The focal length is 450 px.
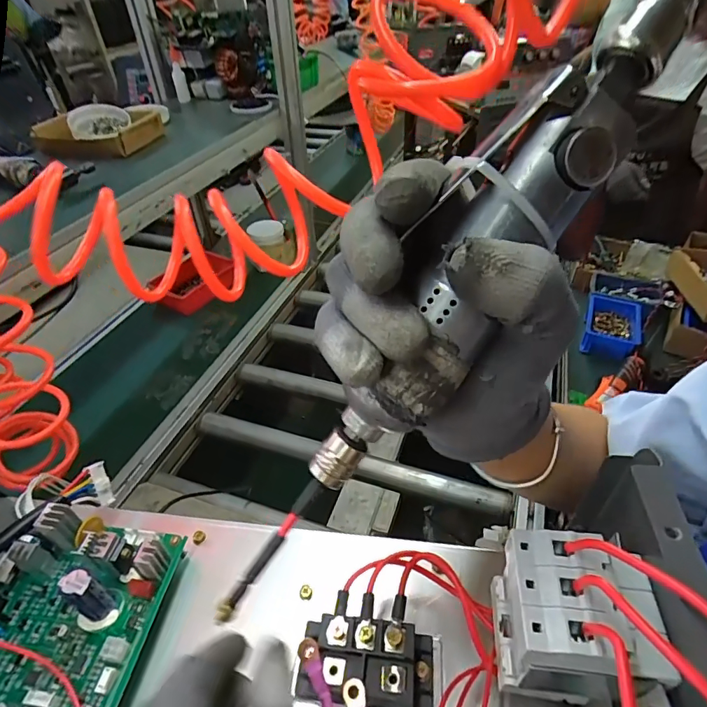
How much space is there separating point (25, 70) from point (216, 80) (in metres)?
1.322

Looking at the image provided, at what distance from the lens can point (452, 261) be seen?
145 millimetres

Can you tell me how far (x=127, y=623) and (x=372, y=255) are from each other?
0.287 metres

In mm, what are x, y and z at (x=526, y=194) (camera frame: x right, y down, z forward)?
(59, -55, 154)

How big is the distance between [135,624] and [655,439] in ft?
1.121

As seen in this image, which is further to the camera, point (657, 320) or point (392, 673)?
point (657, 320)

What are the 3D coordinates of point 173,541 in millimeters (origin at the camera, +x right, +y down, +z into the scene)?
(-129, 135, 323)

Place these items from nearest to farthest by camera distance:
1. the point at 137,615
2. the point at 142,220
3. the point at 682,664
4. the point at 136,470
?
the point at 682,664
the point at 137,615
the point at 142,220
the point at 136,470

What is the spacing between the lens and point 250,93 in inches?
41.25

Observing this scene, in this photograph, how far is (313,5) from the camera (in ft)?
6.947

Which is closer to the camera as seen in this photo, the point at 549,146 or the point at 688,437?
the point at 549,146

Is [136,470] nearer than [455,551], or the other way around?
[455,551]

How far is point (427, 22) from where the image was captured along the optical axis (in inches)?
11.97

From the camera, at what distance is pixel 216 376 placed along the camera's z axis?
0.968 m

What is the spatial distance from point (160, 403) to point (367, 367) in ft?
2.730

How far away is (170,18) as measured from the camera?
1.019m

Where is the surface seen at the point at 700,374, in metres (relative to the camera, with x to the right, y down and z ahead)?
(0.199, 0.012, 0.258)

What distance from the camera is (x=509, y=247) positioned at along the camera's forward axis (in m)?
0.142

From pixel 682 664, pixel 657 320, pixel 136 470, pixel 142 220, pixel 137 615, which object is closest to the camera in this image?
pixel 682 664

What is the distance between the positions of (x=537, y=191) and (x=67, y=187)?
733 mm

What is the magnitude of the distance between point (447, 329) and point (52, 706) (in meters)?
0.304

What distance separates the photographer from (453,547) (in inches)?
13.01

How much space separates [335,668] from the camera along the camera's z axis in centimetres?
25.5
